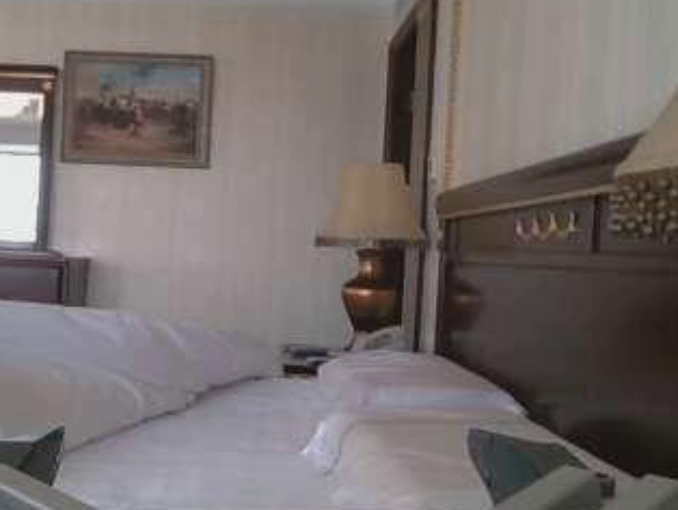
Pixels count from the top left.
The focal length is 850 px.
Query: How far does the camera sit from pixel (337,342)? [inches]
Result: ~177.0 inches
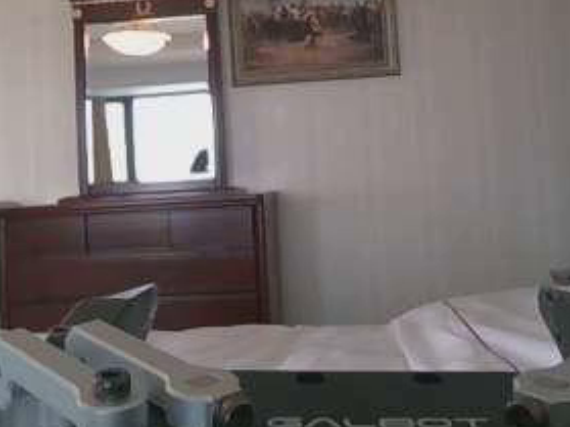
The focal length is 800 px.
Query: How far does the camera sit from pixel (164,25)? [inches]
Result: ~146.7 inches
